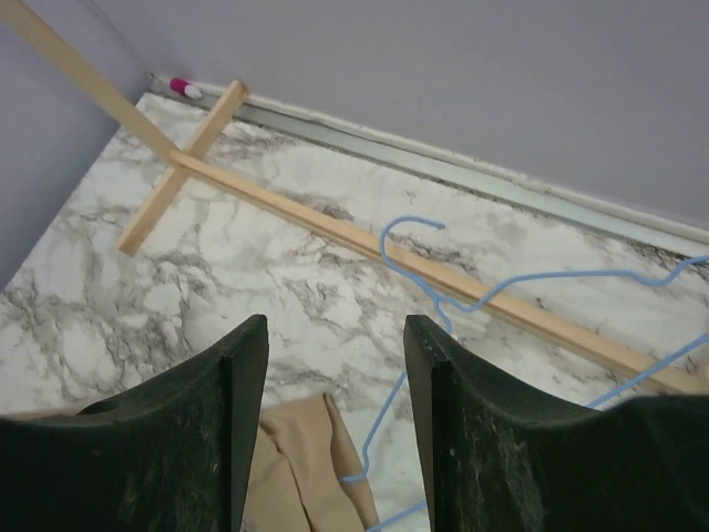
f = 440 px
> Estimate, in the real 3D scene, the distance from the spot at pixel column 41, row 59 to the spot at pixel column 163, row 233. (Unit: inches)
They're about 11.8 in apart.
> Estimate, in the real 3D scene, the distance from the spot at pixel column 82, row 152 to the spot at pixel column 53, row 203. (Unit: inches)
They're about 3.5 in apart.
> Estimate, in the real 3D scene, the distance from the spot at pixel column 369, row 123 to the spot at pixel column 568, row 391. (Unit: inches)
They're about 13.9 in apart.
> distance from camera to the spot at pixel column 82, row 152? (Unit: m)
0.669 m or so.
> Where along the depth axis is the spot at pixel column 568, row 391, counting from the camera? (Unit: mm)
It's roughly 357 mm from the lens.
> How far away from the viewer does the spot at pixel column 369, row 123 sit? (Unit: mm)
That's 514 mm.
